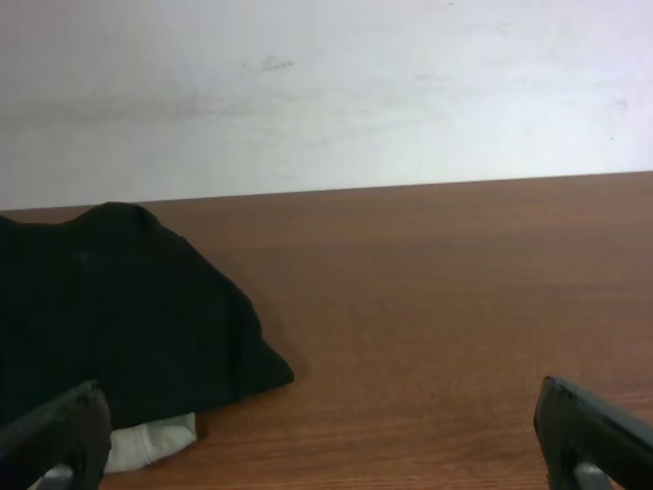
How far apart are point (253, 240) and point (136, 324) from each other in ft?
0.772

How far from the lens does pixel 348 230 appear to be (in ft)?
1.717

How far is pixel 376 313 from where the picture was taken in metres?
0.391

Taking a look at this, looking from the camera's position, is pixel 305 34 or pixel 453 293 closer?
pixel 453 293

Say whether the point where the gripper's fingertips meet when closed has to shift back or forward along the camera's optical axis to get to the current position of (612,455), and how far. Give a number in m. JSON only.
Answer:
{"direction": "back", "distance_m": 0.024}

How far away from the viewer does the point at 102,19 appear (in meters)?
0.510

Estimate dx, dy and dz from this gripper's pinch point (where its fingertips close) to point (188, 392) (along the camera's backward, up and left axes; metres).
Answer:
(-0.177, -0.058, 0.085)

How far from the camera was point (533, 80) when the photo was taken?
0.566 metres

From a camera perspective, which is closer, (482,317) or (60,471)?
(60,471)

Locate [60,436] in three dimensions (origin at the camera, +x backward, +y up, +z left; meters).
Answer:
(-0.078, -0.034, 0.047)

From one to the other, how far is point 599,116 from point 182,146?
0.562 metres

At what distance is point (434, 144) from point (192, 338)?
436mm

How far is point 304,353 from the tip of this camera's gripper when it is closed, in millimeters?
264

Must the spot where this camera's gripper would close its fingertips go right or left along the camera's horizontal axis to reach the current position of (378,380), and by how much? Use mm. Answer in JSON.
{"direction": "right", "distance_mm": 39}

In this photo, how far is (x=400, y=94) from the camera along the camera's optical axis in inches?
22.40

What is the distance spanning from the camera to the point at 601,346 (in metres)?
0.339

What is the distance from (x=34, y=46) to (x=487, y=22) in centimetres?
54.2

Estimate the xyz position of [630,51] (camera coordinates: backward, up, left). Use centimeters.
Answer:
(-55.2, 24.5, -38.4)

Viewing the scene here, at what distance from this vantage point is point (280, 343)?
36.5cm

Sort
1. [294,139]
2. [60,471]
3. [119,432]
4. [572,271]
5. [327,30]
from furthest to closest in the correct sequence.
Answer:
[294,139] > [327,30] > [572,271] > [119,432] > [60,471]

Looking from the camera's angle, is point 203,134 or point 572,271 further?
point 203,134

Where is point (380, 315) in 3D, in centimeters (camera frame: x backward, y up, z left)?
(-38.9, -6.2, -4.7)

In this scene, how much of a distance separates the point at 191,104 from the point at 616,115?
56.6cm

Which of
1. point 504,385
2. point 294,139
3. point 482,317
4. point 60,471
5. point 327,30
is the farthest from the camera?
point 294,139

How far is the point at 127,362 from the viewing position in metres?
0.270

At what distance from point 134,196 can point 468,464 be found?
545mm

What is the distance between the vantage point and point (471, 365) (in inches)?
13.00
